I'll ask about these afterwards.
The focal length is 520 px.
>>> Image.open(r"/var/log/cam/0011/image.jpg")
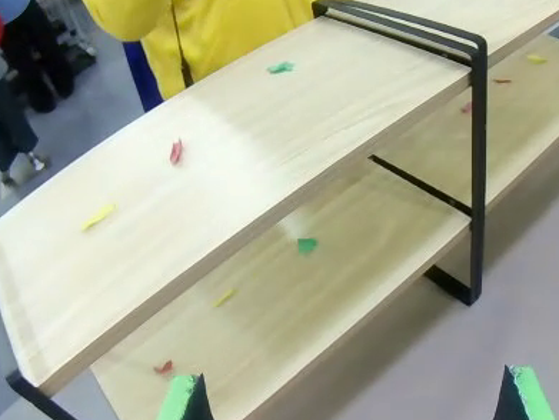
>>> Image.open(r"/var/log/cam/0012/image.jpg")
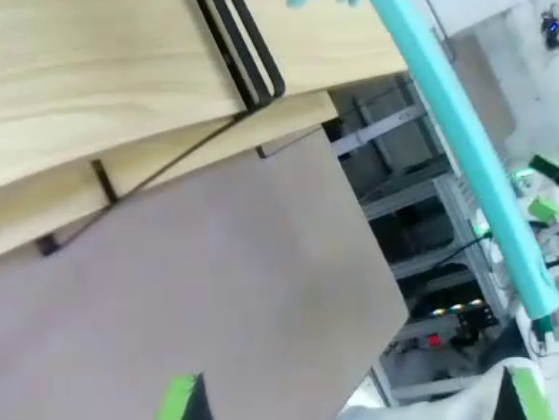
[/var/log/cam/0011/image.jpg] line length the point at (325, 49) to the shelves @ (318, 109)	0.097 metres.
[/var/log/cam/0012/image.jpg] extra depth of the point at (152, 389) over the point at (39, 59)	0.355 metres.
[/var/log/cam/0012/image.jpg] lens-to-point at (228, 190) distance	0.773 metres.
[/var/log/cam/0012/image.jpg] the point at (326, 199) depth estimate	0.947 metres.
